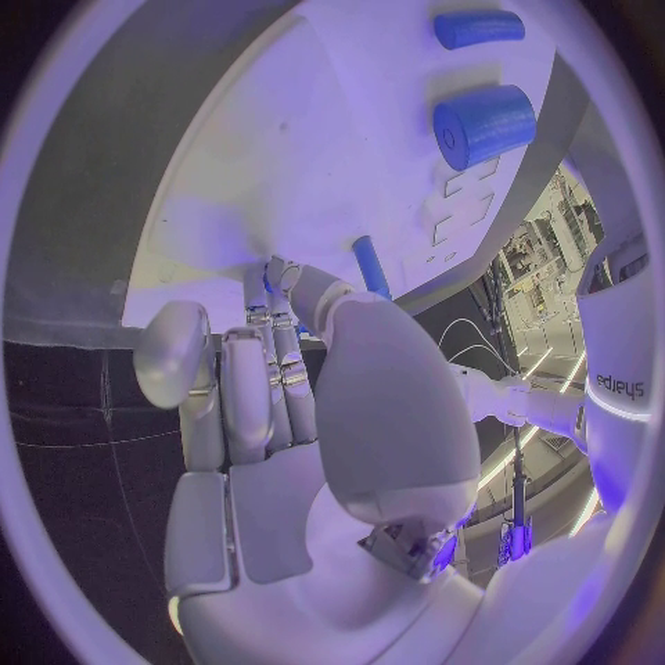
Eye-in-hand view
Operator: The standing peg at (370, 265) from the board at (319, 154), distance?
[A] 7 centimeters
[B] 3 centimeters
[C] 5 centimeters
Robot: [A]
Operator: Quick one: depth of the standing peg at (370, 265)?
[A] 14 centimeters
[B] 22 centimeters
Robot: [A]
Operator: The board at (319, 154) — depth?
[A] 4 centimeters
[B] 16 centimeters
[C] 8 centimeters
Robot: [C]
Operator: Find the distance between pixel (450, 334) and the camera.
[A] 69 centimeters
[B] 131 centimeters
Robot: [A]
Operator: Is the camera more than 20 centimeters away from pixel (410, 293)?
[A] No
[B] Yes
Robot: [B]
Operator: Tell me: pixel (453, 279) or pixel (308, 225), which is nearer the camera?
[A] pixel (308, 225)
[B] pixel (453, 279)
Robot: [A]
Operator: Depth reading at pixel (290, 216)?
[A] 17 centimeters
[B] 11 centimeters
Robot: [B]
